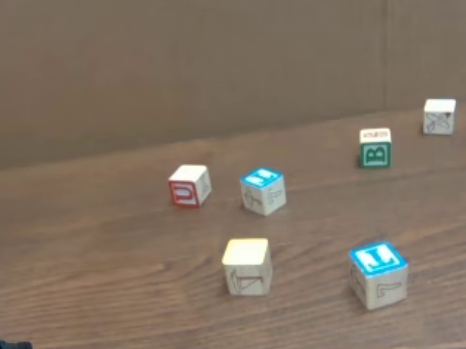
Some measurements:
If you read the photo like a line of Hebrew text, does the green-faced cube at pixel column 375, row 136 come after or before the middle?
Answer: Before
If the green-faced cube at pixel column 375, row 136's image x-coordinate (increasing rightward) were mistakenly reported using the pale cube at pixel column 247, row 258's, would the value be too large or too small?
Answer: Too small
